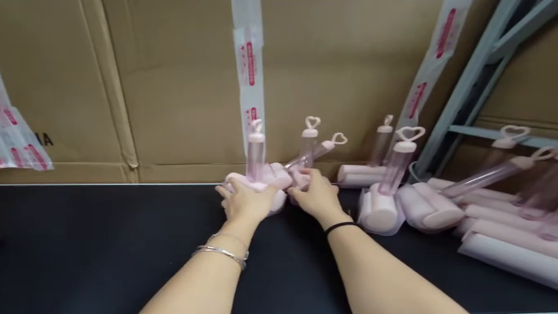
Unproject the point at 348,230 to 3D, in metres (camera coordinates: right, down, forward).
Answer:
(0.082, 0.117, 0.316)

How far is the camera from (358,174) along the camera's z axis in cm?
57.0

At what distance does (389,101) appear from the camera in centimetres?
57.1

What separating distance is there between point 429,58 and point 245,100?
0.324 metres

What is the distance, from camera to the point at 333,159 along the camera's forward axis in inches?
23.97

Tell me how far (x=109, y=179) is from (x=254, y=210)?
371mm

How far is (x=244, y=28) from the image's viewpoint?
1.510ft

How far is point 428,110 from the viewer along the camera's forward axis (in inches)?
23.66

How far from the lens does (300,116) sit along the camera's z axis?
0.538 metres

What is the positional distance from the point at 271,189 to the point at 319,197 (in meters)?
0.071

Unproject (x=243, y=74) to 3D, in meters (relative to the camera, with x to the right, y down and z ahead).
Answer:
(-0.067, -0.186, 0.487)

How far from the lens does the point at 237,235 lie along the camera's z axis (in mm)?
268

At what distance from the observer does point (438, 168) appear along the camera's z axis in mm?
652

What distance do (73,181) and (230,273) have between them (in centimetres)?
47.7

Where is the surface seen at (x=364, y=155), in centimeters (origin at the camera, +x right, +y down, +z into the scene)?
(17.3, 0.1, 60.1)

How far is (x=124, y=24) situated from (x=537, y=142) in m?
0.661

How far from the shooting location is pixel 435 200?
42.9cm
